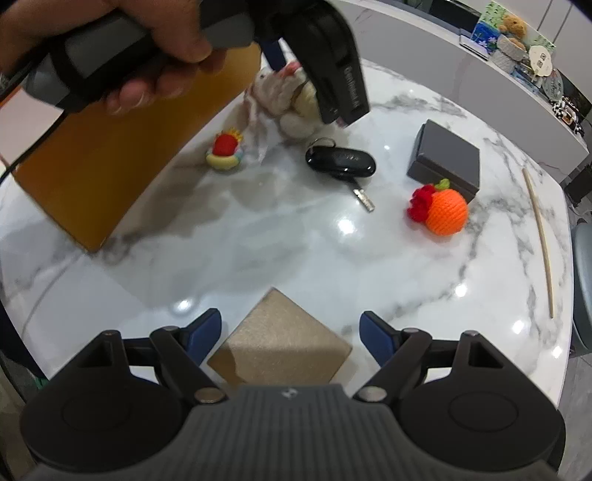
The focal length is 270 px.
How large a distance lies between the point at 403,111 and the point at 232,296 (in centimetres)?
30.8

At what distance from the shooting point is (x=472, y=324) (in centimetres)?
20.2

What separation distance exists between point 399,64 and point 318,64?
126.8 centimetres

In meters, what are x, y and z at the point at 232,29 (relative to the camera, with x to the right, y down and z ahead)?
(-0.028, -0.107, 0.101)

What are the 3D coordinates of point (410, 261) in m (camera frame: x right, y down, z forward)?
(0.103, 0.011, 0.223)

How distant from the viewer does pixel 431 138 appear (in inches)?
9.62

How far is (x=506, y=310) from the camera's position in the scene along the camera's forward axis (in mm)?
209

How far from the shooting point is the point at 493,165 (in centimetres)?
29.2

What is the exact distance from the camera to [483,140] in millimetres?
314

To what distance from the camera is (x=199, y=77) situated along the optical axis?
0.218m

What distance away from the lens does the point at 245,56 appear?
260 millimetres

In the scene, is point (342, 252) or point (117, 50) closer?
point (117, 50)

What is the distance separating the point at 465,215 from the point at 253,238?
0.183 m

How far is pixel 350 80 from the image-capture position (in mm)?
129

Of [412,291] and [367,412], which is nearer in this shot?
[367,412]

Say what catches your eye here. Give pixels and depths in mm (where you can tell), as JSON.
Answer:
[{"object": "wooden stick", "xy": [542, 240]}, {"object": "grey box", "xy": [448, 159], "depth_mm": 234}, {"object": "doll", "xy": [292, 107], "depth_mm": 225}, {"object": "black car key", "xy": [340, 161], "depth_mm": 234}]

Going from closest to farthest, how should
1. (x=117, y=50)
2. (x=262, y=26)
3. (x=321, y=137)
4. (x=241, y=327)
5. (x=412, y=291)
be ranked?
(x=117, y=50) < (x=262, y=26) < (x=241, y=327) < (x=412, y=291) < (x=321, y=137)

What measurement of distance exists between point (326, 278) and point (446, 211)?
117mm
